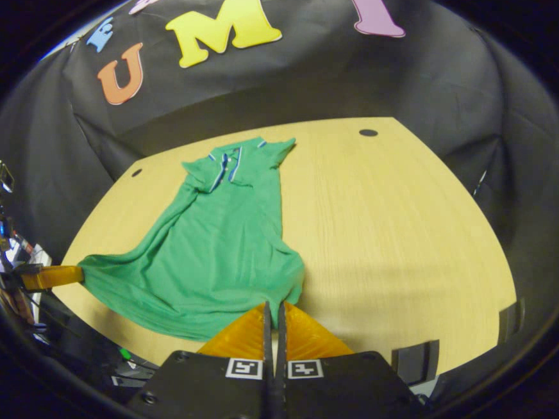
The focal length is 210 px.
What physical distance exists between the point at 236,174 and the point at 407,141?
0.452 meters

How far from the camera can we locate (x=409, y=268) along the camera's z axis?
220 millimetres

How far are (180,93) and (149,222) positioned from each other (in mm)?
498

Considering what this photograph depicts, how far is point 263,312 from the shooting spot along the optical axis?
0.121 m

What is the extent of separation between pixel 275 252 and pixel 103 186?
0.884 metres

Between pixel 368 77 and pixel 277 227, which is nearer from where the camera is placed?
pixel 277 227

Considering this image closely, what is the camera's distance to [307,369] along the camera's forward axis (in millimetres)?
56

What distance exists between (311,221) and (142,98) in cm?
77.5

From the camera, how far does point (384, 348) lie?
0.154 metres

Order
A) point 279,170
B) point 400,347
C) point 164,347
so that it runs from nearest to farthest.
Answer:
point 400,347, point 164,347, point 279,170

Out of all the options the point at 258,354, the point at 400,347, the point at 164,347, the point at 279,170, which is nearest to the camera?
the point at 258,354

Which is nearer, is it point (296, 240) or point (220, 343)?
point (220, 343)

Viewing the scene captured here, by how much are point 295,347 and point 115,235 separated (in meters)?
0.522

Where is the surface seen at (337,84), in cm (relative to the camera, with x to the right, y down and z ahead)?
(17.2, -42.1, 48.6)

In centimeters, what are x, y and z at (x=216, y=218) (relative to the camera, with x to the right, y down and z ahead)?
(-11.3, 1.8, 35.5)

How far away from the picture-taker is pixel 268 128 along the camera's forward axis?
646 millimetres

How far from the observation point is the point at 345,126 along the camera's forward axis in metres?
0.557

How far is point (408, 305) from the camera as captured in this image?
183 mm

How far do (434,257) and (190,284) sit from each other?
0.353 metres

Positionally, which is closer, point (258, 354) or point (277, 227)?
point (258, 354)

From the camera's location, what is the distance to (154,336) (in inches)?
7.82

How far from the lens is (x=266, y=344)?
0.083m

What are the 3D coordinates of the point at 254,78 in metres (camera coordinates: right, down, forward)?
(-0.071, -0.440, 0.486)
